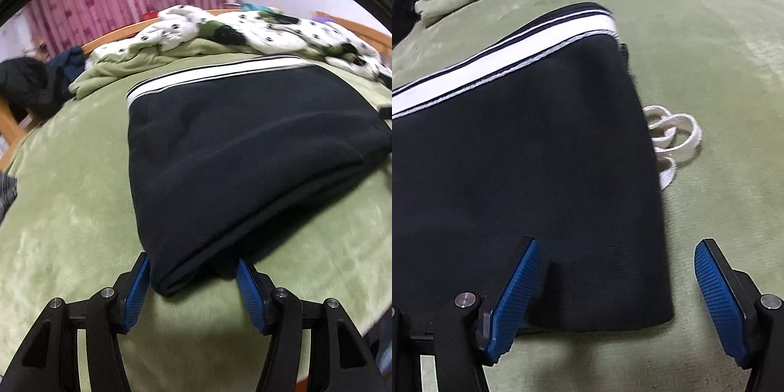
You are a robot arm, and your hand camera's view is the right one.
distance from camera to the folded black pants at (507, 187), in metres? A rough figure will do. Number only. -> 0.18
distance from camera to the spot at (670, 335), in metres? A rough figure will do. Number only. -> 0.14
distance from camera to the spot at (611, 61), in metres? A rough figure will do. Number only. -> 0.17
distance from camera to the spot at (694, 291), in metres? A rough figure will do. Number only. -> 0.15
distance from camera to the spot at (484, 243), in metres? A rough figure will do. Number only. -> 0.17
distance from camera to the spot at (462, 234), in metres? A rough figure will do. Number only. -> 0.18
